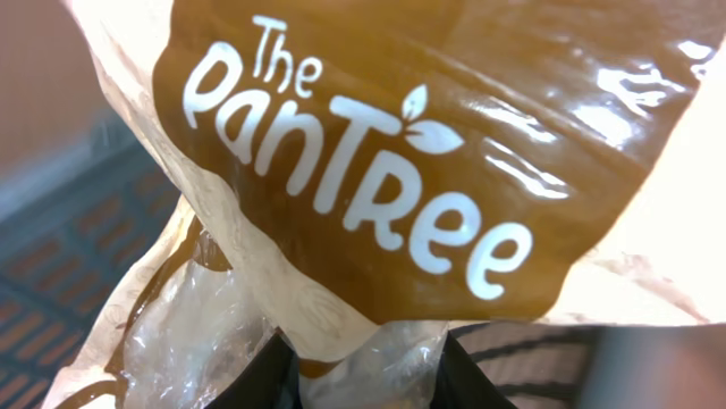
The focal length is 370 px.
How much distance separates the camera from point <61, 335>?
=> Approximately 287 mm
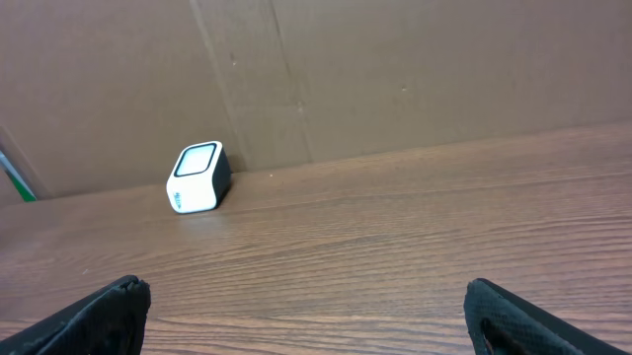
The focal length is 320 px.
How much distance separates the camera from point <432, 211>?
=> Approximately 418 mm
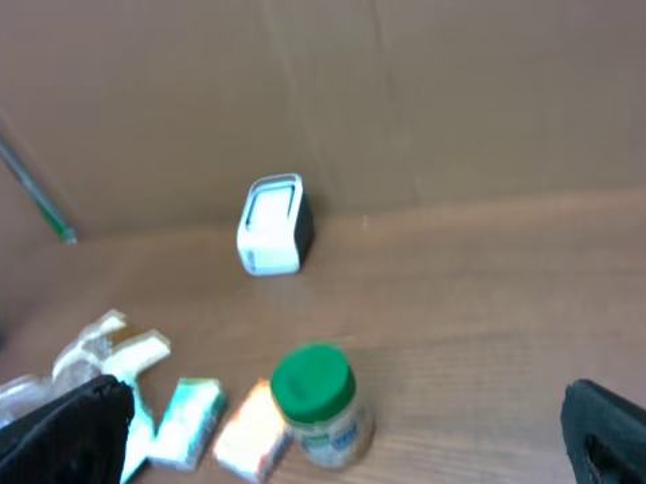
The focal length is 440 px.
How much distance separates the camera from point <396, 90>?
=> Approximately 576 mm
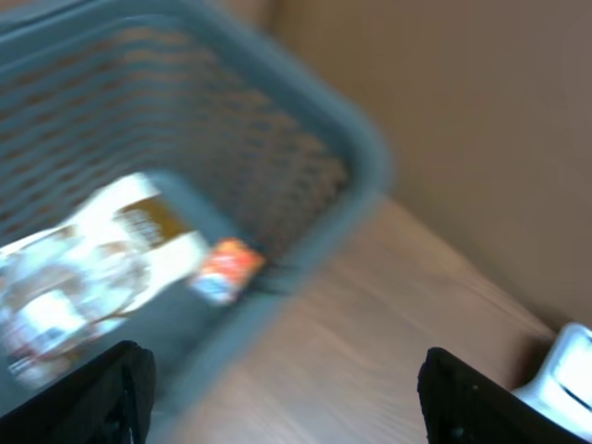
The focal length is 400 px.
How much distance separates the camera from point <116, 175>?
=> Approximately 498 mm
